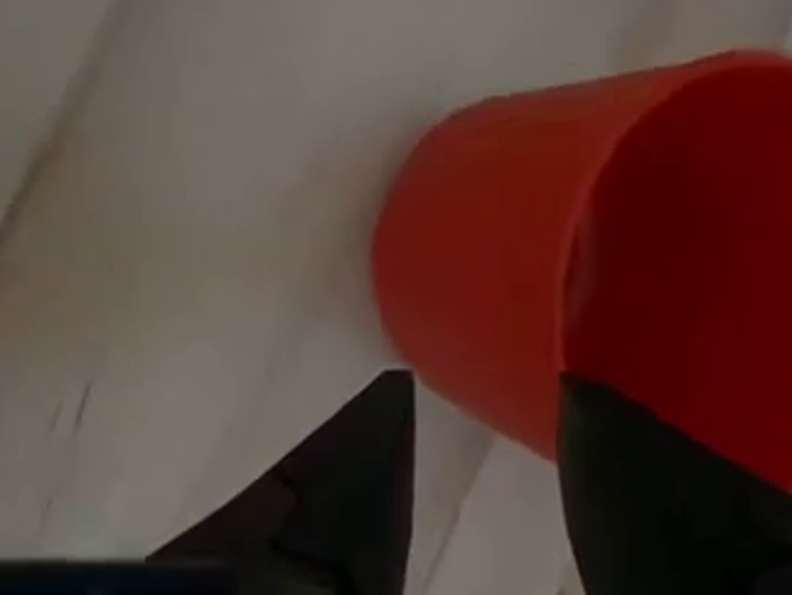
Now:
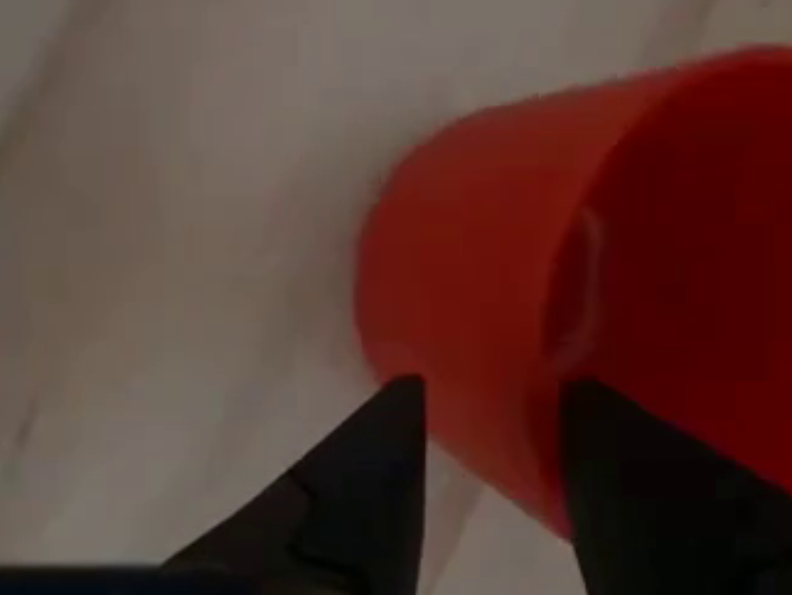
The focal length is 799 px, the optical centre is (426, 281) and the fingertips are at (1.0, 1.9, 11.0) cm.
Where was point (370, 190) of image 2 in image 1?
[382, 177]
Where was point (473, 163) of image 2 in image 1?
[484, 153]
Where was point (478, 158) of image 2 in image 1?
[488, 149]
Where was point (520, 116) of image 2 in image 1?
[520, 113]
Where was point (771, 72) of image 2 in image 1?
[749, 76]
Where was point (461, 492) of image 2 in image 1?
[472, 448]
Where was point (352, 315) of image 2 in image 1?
[371, 289]
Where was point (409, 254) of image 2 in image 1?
[429, 235]
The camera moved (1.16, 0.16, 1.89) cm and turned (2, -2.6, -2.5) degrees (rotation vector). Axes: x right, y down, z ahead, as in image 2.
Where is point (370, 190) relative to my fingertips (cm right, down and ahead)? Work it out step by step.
In image 1: (382, 177)
Lens distortion: small
Corrected for the turn = (382, 177) rotated by (-2, 2.6, 2.5) degrees = (422, 204)
Parallax in x = 422 - 370 = 52 px
Pixels from centre = 422 - 426 = -4 px
Depth = (focal length * move right - pixels from centre * move ahead) / parallax = (799 * 1.16 - (-4) * 1.89) / 52 = (926.84 - (-7.56)) / 52 = 934.4 / 52 = 18.0 cm
Right of the camera = (x - centre x) * depth / focal length = (370 - 426) * 18.0 / 799 = -1.3 cm
Down from the camera = (y - centre y) * depth / focal length = (190 - 281) * 18.0 / 799 = -2.1 cm
From the fingertips = (right, down, depth) - fingertips = (-1.3, -2.1, 18.0) - (1.0, 1.9, 11.0) = (-2.3, -4.0, 7.0) cm
Between the fingers? no
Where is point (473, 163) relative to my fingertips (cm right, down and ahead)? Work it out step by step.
In image 1: (484, 153)
Lens distortion: small
Corrected for the turn = (484, 153) rotated by (-2, 2.6, 2.5) degrees = (525, 184)
Parallax in x = 525 - 473 = 52 px
Pixels from centre = 525 - 426 = 99 px
Depth = (focal length * move right - pixels from centre * move ahead) / parallax = (799 * 1.16 - 99 * 1.89) / 52 = (926.84 - 187.11) / 52 = 739.73 / 52 = 14.2 cm
Right of the camera = (x - centre x) * depth / focal length = (473 - 426) * 14.2 / 799 = 0.8 cm
Down from the camera = (y - centre y) * depth / focal length = (163 - 281) * 14.2 / 799 = -2.1 cm
From the fingertips = (right, down, depth) - fingertips = (0.8, -2.1, 14.2) - (1.0, 1.9, 11.0) = (-0.2, -4.0, 3.2) cm
Between the fingers? no
